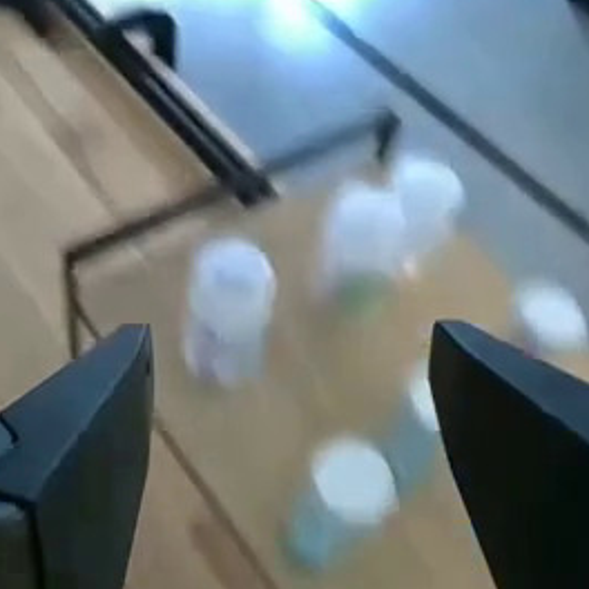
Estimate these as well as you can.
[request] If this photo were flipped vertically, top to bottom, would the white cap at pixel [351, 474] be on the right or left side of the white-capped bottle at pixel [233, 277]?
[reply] right
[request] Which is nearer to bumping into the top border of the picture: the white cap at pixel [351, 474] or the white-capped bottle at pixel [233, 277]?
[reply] the white-capped bottle
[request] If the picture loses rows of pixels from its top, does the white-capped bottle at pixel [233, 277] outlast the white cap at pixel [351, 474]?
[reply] no
